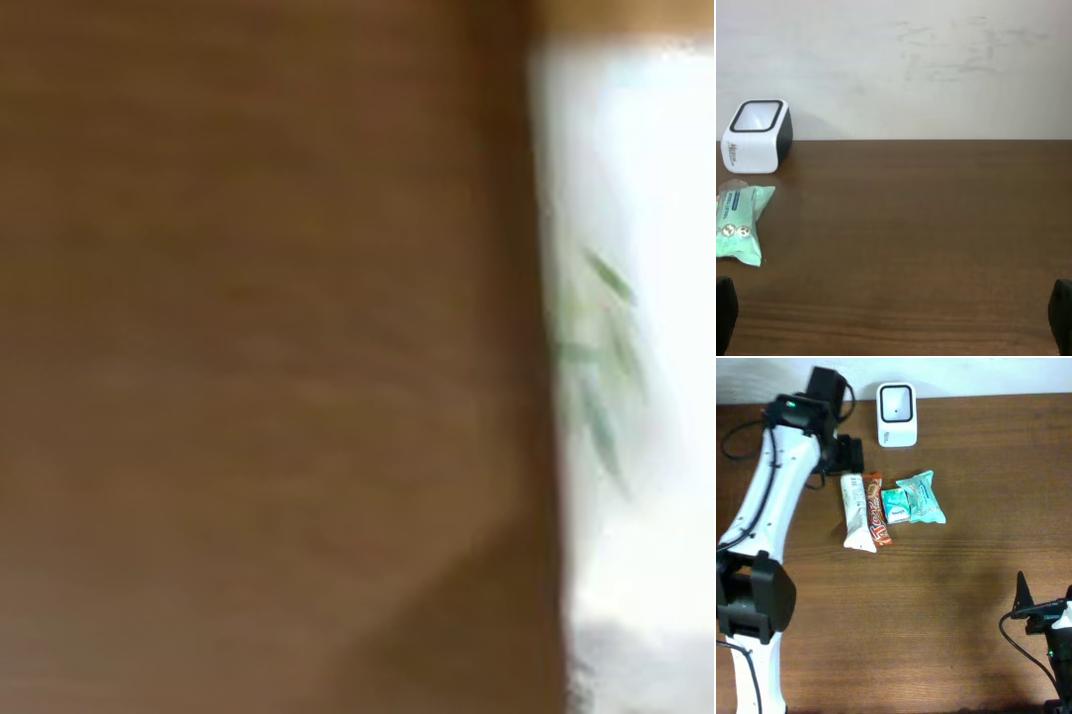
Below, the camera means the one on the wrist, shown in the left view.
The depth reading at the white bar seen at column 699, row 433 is 20cm.
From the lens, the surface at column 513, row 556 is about 26cm away.
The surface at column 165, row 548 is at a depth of 26cm.
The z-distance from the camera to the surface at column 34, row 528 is 27cm.
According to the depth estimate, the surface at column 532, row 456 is 25cm from the camera.
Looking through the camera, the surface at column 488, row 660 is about 26cm away.
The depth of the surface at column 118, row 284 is 25cm.
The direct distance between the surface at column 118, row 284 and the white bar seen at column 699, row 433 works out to 12cm.
